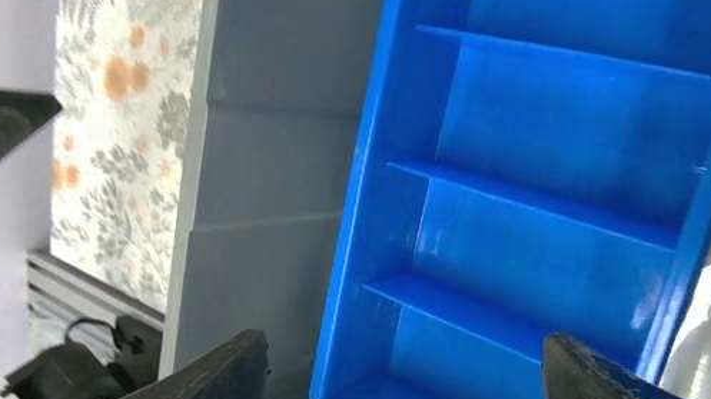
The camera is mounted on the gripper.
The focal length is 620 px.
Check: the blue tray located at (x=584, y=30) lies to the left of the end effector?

Nope.

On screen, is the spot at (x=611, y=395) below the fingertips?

Yep.

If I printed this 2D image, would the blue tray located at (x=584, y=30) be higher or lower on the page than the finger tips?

The blue tray located at (x=584, y=30) is higher in the 2D image.

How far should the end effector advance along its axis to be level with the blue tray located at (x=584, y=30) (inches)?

Roughly 10.4in ahead of the tips.

